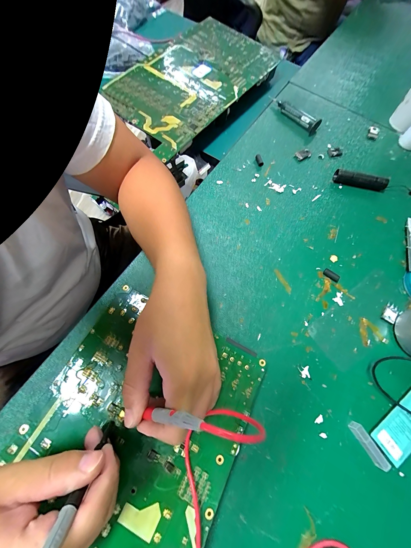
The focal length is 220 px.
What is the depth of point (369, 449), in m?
0.240
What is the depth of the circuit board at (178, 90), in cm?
40.3
